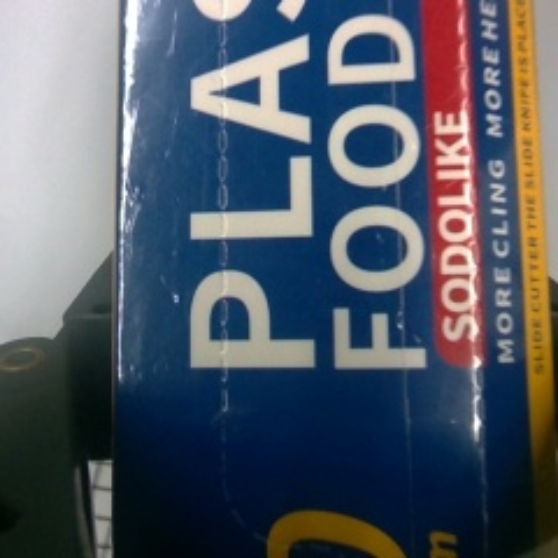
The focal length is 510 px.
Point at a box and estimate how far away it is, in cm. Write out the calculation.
Position in the image: (328, 233)
Endpoints: (115, 279), (547, 279)
Apparent size = 547 - 115 = 432 px
Real size: about 6.4 cm
Distance = focal length * real size / apparent size = 510 * 6.4 / 432 = 7.6 cm
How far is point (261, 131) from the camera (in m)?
0.077
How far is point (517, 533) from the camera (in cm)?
6.6
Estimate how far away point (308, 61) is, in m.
0.078
